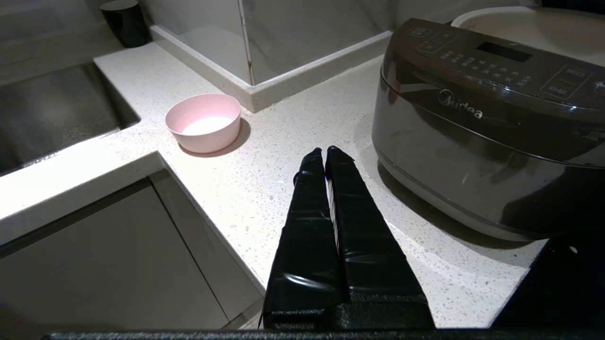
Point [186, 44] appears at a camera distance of 69cm.
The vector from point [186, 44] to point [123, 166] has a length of 36cm.
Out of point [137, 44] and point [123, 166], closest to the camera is point [123, 166].
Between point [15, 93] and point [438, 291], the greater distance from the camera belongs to point [15, 93].
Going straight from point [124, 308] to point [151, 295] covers 5cm.
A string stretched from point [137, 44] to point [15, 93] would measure 30cm.
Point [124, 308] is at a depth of 64cm.
